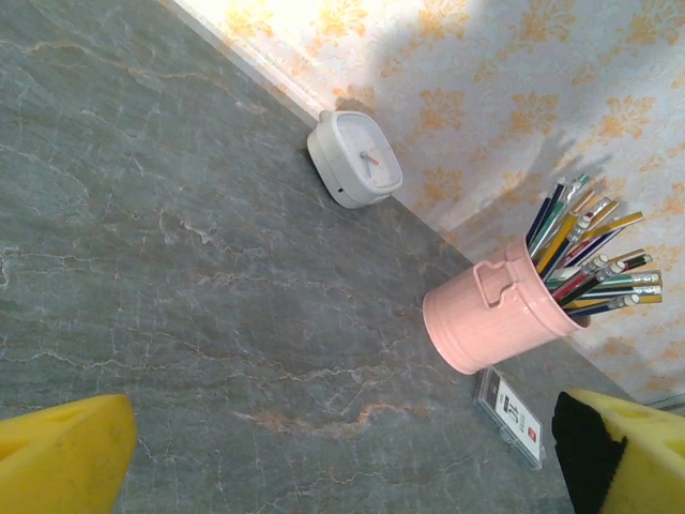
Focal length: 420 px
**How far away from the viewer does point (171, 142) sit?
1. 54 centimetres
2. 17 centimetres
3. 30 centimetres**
3.

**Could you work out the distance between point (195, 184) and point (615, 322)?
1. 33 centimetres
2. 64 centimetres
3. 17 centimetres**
2.

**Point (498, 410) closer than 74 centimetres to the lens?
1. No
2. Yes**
2.

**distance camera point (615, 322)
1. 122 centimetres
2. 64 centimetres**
2.

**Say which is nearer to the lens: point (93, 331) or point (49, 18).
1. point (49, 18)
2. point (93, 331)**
2.

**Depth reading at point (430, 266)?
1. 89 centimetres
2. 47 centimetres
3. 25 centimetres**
2.

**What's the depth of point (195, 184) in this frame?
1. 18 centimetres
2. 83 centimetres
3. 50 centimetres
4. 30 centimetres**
4.

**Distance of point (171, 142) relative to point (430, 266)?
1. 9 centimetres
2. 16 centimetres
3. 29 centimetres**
3.

